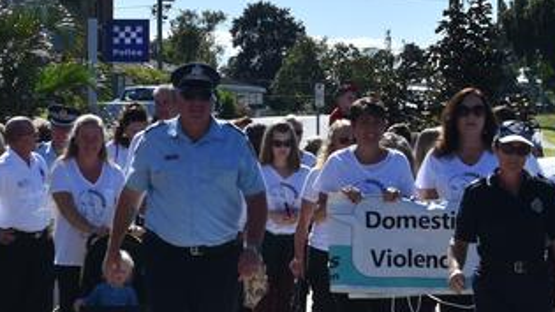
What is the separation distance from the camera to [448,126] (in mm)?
11734

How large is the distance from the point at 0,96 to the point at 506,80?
265 inches

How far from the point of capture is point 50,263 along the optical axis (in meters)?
14.6

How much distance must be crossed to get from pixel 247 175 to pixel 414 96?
15.9 meters

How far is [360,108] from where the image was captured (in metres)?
12.0

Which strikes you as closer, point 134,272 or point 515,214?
point 515,214

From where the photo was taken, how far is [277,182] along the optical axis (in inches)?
608

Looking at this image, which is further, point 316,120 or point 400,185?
point 316,120

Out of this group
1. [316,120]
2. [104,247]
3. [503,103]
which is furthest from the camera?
[316,120]

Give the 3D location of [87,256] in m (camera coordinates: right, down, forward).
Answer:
(-1.20, 0.63, 12.68)

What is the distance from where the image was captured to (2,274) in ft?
47.7

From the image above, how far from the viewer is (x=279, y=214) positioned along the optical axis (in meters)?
15.2

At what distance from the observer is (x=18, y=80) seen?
1087 inches

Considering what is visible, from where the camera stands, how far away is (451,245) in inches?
421

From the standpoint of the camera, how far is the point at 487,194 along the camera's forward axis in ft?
34.2

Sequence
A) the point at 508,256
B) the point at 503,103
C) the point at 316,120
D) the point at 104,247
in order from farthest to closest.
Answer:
the point at 316,120 → the point at 503,103 → the point at 104,247 → the point at 508,256

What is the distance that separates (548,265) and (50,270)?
509 cm

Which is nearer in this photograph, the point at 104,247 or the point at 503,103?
the point at 104,247

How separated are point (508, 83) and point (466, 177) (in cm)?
1497

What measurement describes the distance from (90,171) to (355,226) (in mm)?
2277

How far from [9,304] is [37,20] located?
1422 centimetres

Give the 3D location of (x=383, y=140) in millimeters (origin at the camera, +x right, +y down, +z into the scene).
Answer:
(684, -102, 13155)

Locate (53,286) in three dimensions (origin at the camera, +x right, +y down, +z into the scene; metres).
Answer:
(-1.64, 0.96, 14.76)
